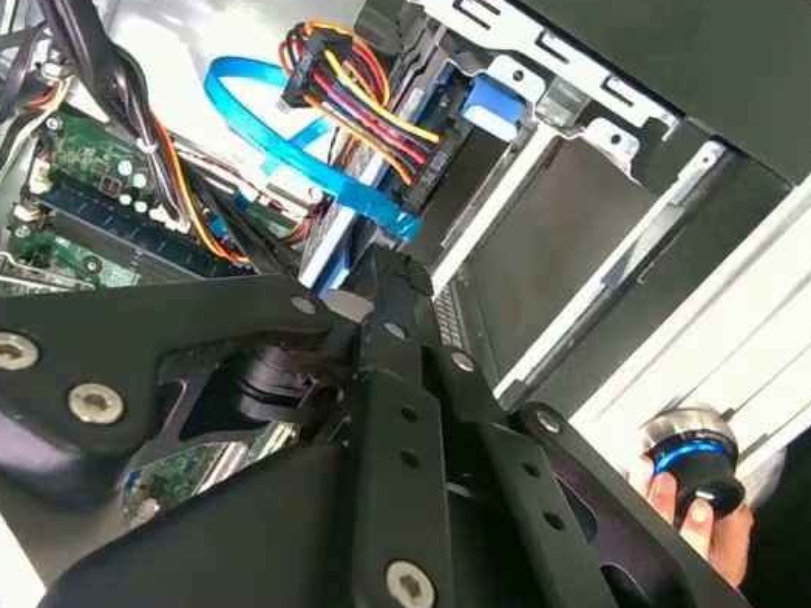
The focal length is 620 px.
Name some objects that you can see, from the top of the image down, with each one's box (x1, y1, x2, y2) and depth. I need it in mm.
1. green circuit board: [42, 113, 156, 207], 336 mm
2. black cable bundle: [192, 174, 300, 278], 298 mm

